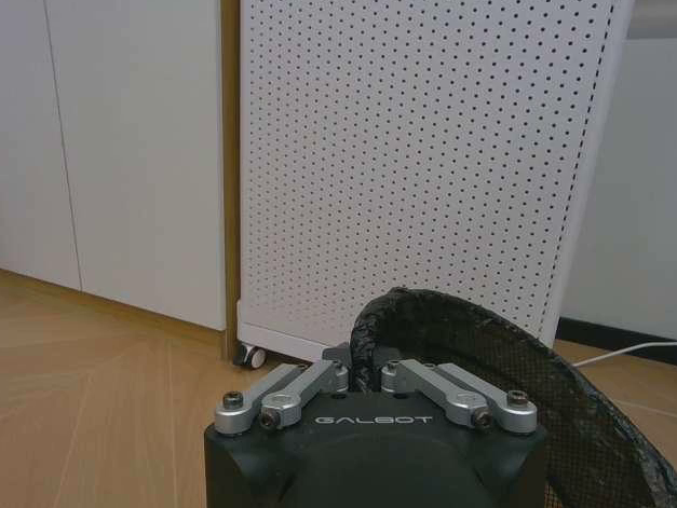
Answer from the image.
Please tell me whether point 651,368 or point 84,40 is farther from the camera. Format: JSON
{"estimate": "point 651,368"}
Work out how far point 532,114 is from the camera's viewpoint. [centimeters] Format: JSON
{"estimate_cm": 55.6}
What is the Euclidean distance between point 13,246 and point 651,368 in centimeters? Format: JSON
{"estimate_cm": 154.7}
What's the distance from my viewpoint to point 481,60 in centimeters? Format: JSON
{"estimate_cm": 56.4}
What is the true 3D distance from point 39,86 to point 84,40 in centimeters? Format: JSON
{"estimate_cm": 16.5}
